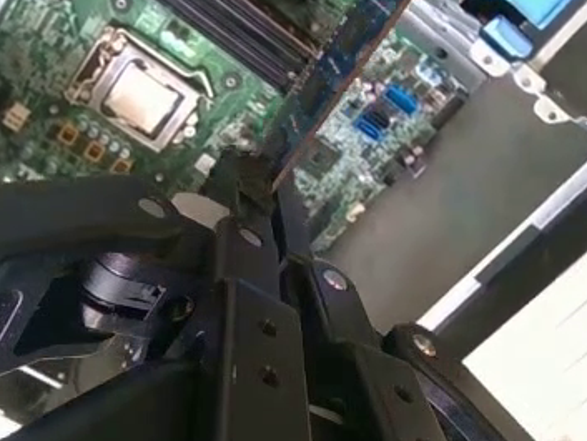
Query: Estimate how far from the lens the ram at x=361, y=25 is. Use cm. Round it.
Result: 15
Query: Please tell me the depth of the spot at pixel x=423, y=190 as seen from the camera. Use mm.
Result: 389
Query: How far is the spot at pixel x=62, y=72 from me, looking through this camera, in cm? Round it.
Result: 37
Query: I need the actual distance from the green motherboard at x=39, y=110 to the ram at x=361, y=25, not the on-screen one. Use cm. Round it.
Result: 28
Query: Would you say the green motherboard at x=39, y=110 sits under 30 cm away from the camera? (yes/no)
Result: No.
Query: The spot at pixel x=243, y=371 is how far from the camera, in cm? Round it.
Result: 8
